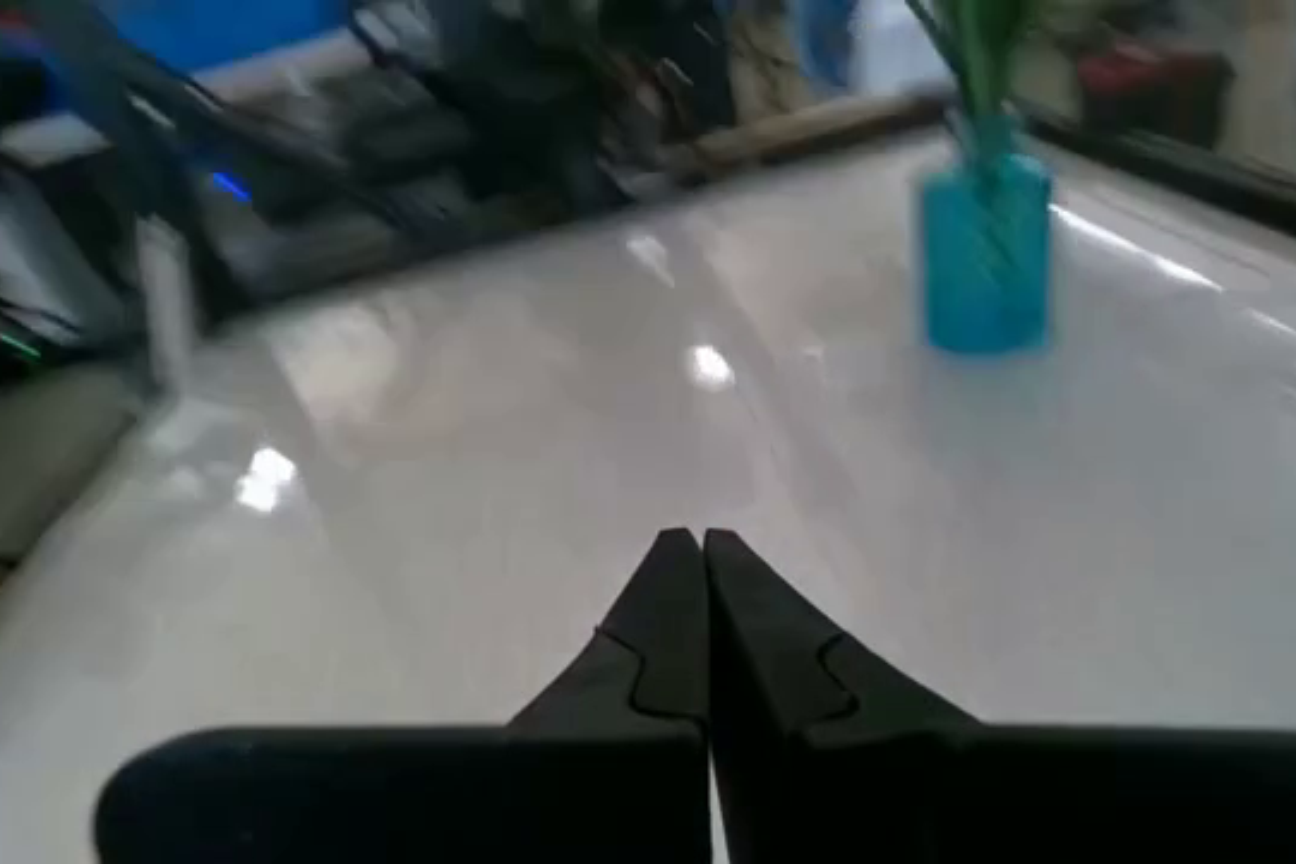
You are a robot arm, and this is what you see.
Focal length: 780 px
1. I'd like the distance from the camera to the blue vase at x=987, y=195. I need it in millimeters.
348 mm
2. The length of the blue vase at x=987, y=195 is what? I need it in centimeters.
10.7 cm
